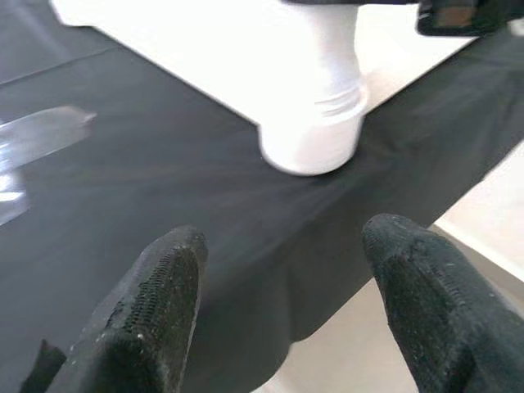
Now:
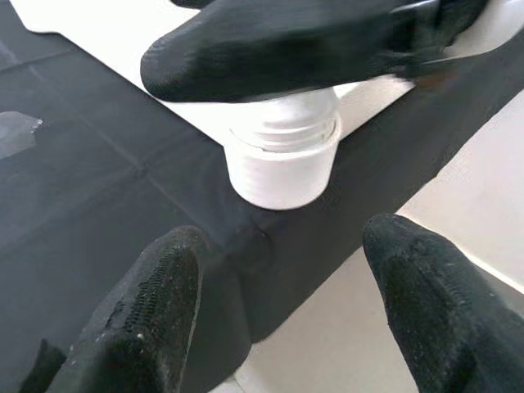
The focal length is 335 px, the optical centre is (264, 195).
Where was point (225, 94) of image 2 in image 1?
moved
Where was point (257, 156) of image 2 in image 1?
[296, 122]
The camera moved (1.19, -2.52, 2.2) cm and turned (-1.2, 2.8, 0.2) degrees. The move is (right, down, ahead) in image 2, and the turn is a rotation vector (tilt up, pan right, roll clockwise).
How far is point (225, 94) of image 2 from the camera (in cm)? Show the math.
In image 1: it moved, so can't triangulate
Depth by eye ≈ 8.0 cm
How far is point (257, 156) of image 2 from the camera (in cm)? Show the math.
In image 1: (296, 122)
Lens distortion: small
Without the rotation = (296, 122) rotated by (1.2, -2.8, -0.2) degrees = (279, 115)
Disparity in y = 115 − 156 = -41 px
Pixels from centre = 115 − 195 = -80 px
Depth = (focal length × move down − pixels from centre × move ahead) / disparity = (335 × (-2.52) − (-80) × 2.2) / (-41) = (-844.2 − (-176)) / (-41) = -668.2 / (-41) = 16.3 cm
